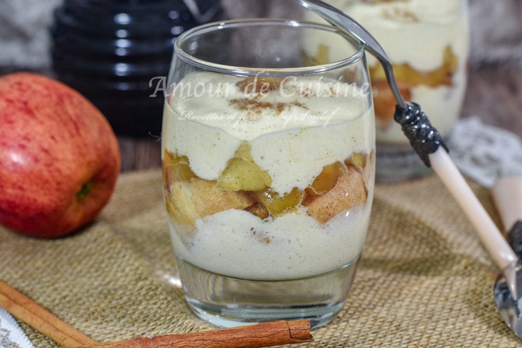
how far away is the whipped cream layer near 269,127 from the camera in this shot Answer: 34.3 cm
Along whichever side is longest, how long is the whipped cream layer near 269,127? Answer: 7.1 cm
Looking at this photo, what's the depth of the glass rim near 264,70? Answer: 34.1 cm
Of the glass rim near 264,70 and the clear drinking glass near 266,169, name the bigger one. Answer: the clear drinking glass
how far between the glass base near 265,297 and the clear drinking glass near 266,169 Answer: 5.1 cm
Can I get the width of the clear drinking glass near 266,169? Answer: 7.2 cm
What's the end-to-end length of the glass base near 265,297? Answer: 5.7 cm
